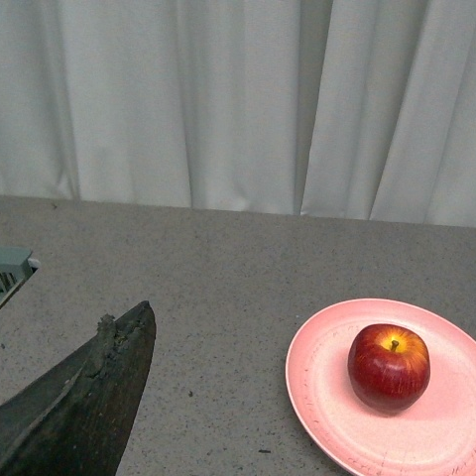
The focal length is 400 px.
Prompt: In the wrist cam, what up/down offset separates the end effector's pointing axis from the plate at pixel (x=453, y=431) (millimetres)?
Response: 277 millimeters down in the wrist view.

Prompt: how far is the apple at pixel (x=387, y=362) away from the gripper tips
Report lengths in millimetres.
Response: Around 286 millimeters, I'd say.

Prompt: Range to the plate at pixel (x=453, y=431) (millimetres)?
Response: Estimated at 376 millimeters.

